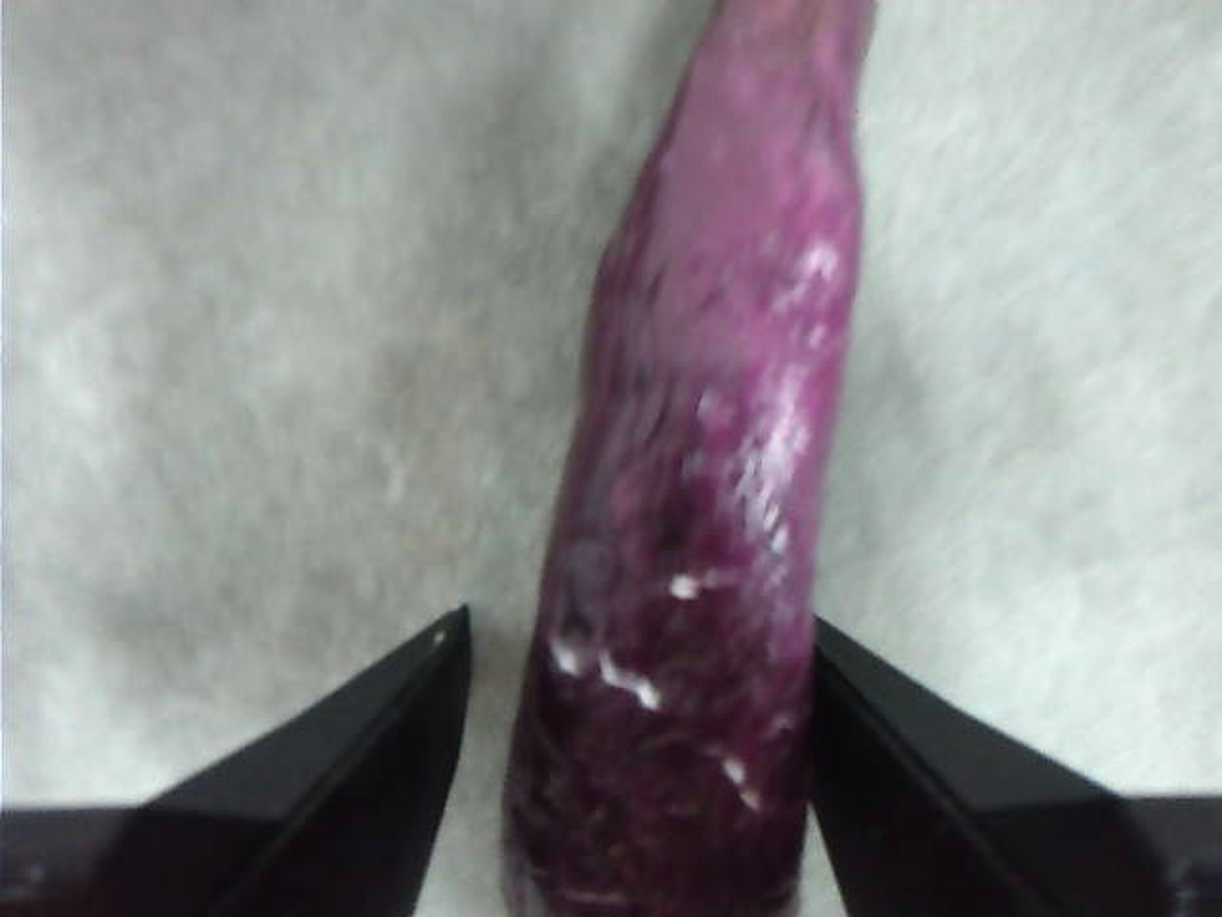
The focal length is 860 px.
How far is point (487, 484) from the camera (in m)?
0.143
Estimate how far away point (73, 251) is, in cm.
14.2
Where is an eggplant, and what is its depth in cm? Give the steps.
Position in the image: (707, 480)
Edge pixels: (572, 446), (824, 470)
Span in pixels = sqrt((824 - 572)**2 + (470 - 446)**2) = 253 px
Actual span ~ 3.1 cm
Depth = focal length * actual span / span in pixels = 860 * 3.1 / 253 = 10.5 cm
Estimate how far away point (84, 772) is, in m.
0.143
